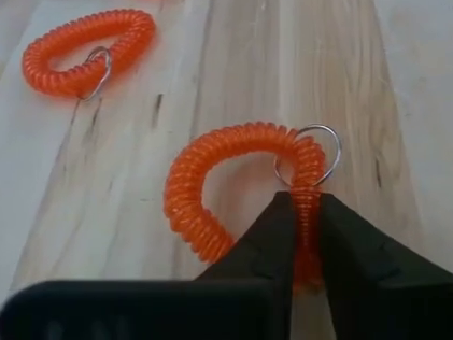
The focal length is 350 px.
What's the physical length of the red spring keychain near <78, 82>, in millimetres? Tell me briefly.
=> The maximum extent of the red spring keychain near <78, 82> is roughly 48 millimetres.
